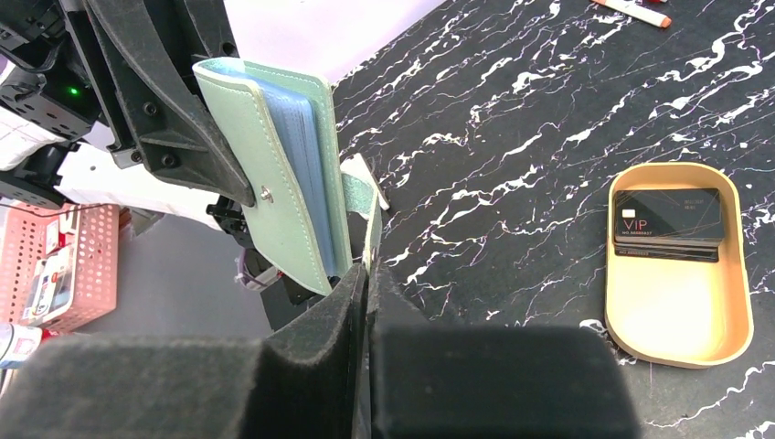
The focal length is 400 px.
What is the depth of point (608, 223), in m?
0.393
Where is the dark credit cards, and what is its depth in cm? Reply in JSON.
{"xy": [668, 223], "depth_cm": 37.9}
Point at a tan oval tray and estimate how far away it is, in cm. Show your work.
Location: (681, 320)
Endpoints: (679, 163), (679, 367)
Apparent size = 367 - 163 = 204 px
Physical size ≈ 19.2 cm
Depth = focal length × physical size / apparent size = 400 × 19.2 / 204 = 37.6 cm
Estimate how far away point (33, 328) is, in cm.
60.8
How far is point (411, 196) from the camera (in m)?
0.546
